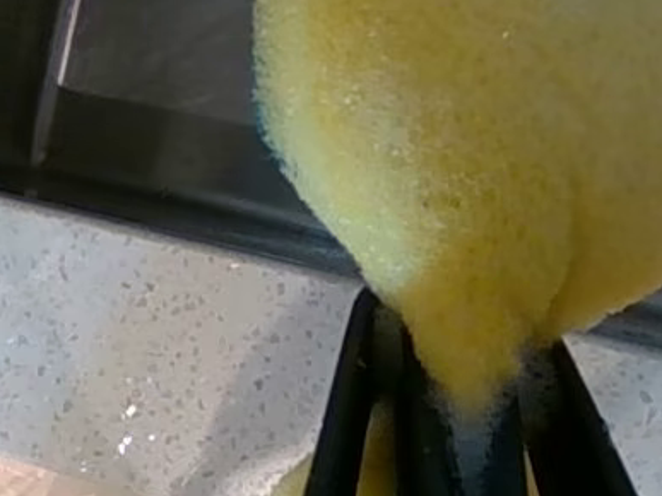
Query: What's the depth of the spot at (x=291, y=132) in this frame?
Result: Approximately 4.1 inches.
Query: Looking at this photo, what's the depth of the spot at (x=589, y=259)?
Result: Approximately 4.1 inches.
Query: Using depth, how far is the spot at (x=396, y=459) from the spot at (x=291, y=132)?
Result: 1.3 inches or so.
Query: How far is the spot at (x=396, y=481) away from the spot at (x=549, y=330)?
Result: Somewhere around 0.8 inches.
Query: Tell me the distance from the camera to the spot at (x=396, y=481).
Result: About 4.1 inches from the camera.
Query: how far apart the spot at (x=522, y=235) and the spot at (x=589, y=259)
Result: Close to 0.3 inches.
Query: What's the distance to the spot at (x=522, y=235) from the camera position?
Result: 4.0 inches or so.
